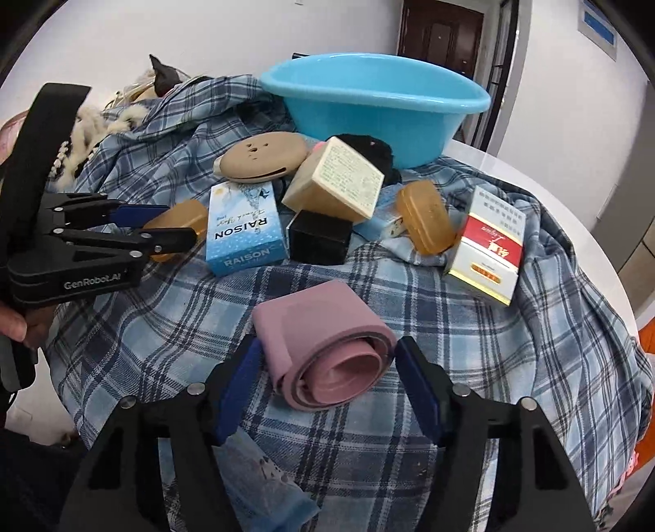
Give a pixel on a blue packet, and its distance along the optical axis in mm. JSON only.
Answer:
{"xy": [262, 483], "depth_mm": 80}

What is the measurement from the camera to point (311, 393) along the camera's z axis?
0.337ft

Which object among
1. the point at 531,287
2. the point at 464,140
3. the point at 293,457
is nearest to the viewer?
the point at 293,457

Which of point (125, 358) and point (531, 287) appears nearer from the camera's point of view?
point (125, 358)

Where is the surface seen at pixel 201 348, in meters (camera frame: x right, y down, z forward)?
(-0.077, 0.046, 0.137)

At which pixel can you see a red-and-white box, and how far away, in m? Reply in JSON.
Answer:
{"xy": [487, 250], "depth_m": 0.160}

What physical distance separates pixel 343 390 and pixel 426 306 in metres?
0.090

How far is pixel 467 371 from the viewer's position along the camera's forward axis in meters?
0.136

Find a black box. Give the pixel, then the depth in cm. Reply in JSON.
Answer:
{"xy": [319, 237], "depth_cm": 16.6}

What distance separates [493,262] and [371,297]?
0.097 metres

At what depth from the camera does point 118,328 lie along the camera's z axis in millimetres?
119

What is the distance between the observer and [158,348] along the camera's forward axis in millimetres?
125

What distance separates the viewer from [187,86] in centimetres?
25.2

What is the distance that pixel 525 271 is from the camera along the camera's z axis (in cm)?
15.1

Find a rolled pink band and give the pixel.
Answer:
(319, 323)

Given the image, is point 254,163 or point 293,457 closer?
point 293,457

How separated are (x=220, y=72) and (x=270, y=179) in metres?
0.986

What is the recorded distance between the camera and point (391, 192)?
8.68 inches

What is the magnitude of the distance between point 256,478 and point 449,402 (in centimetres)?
8.7

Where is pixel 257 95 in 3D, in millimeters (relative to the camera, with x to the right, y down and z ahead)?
(-104, -270, 300)

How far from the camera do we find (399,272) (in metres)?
0.177

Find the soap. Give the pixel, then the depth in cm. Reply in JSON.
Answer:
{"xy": [184, 217], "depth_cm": 17.9}
